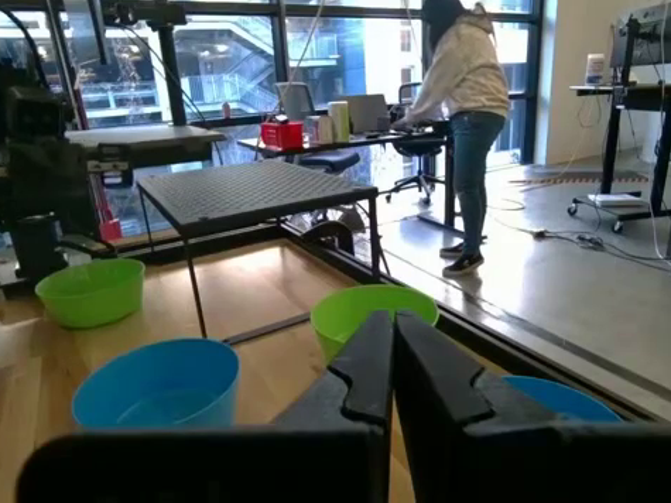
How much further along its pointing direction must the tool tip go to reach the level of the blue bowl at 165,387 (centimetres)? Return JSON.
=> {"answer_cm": 23.2}
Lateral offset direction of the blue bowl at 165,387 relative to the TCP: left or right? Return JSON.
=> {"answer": "left"}
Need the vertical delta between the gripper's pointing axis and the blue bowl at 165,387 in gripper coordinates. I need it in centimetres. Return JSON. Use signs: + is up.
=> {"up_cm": -19.4}
